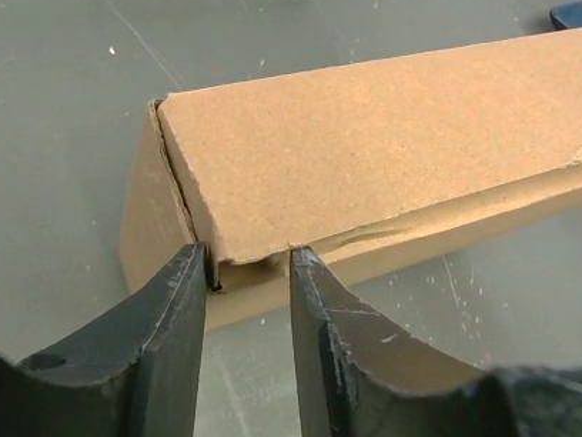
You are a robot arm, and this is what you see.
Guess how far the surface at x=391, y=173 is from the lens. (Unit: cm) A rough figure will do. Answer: 17 centimetres, roughly.
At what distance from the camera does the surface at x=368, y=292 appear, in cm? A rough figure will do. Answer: It's about 38 centimetres away.
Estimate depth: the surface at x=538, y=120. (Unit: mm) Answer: 201 millimetres, roughly.
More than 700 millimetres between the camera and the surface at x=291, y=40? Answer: no
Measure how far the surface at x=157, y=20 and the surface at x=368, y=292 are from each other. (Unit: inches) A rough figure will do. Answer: Close to 10 inches.
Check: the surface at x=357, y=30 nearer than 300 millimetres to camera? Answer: no
